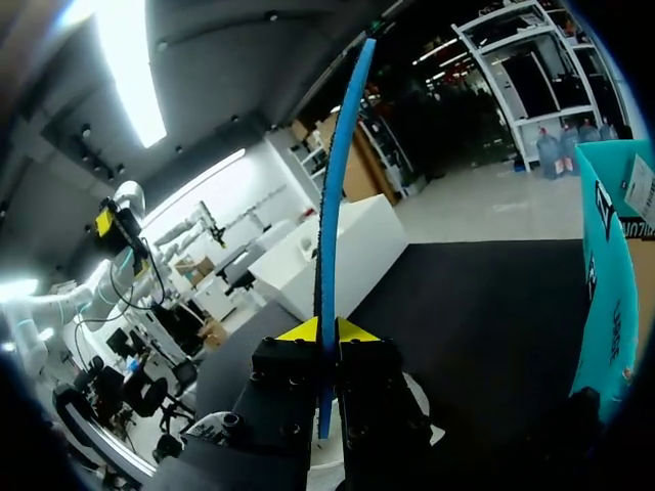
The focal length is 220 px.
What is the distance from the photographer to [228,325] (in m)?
2.959

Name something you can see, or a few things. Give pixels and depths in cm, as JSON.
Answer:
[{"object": "insole", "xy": [333, 205], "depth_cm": 8.3}]

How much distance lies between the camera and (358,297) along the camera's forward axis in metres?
0.424

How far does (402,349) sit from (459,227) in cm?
187.2

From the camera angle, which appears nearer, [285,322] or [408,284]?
[408,284]

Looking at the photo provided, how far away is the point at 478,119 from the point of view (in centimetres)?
235.6

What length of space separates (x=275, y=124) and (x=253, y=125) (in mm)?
557

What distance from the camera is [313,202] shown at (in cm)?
505.6

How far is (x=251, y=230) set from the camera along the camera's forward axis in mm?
4190

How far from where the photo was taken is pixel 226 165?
4.261 metres

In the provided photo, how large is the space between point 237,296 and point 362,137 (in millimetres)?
3383

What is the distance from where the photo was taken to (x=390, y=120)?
3016 mm

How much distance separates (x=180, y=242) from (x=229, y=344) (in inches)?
78.54

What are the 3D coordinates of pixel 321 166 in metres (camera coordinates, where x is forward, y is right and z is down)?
(4.691, -0.164, -1.689)

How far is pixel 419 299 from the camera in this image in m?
0.339

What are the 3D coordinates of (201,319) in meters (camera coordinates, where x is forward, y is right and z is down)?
(3.615, -2.574, 1.580)

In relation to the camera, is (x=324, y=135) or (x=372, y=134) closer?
(x=372, y=134)

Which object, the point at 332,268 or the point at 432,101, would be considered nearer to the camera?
the point at 332,268
